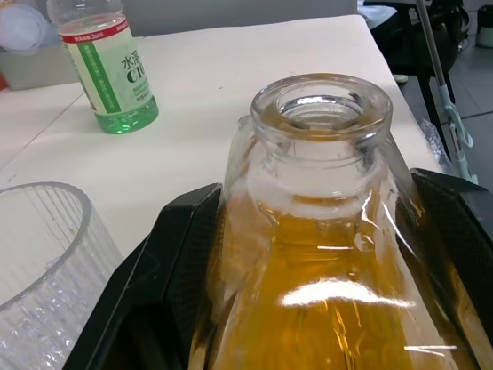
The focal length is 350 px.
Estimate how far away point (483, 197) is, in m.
0.074
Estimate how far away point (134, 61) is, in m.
0.343
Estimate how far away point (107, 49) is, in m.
0.317
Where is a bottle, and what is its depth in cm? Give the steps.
Location: (83, 5)
Endpoints: (65, 45), (125, 18)
Apparent span = sqrt((125 - 65)^2 + (45 - 18)^2) = 66 px
Actual span ≈ 5.8 cm
Depth = focal length * actual span / apparent span = 350 * 5.8 / 66 = 30.8 cm
